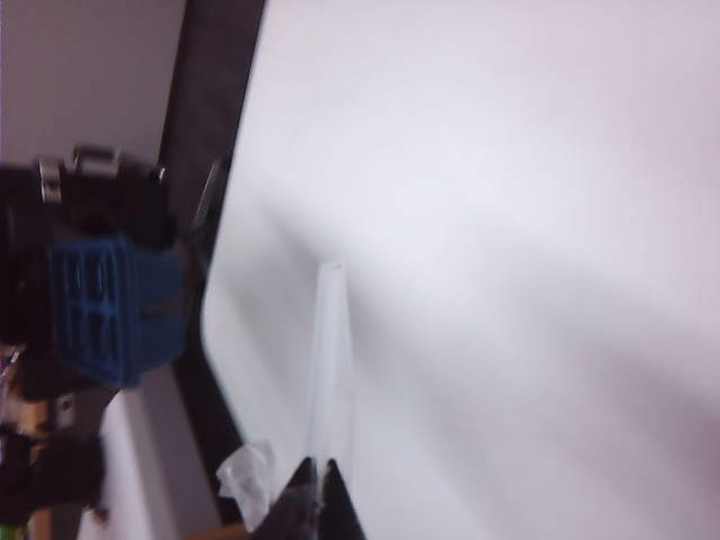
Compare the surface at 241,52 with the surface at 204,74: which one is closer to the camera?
The surface at 241,52.
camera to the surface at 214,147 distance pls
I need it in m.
2.65m.
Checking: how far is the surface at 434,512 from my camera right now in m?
0.26m.
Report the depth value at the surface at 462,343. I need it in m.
0.25m.
